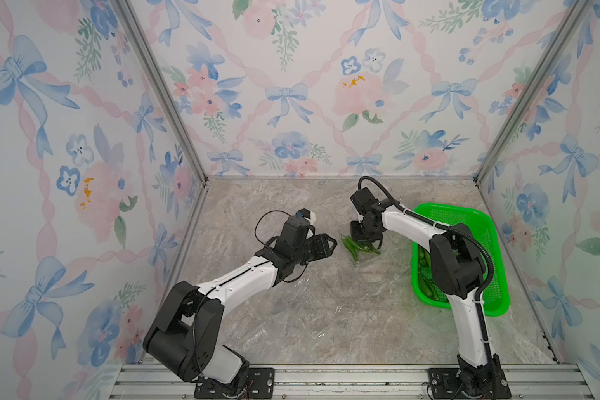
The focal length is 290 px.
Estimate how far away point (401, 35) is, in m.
0.84
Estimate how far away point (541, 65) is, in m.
0.88
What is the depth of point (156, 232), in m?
0.93
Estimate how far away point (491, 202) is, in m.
1.19
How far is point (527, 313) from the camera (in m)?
0.88
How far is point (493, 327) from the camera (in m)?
0.85
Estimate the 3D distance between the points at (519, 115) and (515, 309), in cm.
64.4
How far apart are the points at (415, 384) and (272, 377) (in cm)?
38.3
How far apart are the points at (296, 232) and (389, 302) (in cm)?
42.3
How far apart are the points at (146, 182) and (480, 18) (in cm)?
108.0
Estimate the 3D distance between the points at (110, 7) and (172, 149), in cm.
43.6
